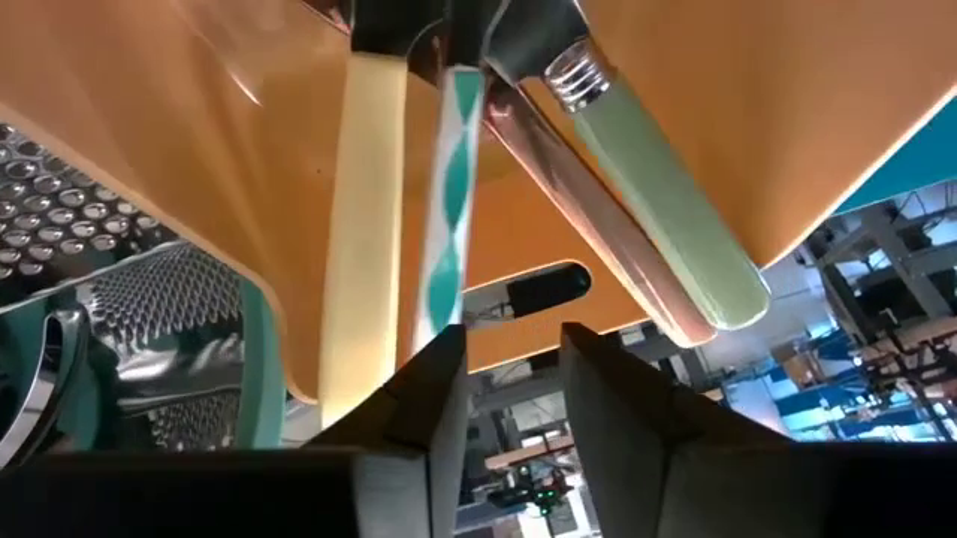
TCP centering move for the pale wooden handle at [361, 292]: 1.4 inches to the left, then 0.6 inches up
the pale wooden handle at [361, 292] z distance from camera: 4.0 inches
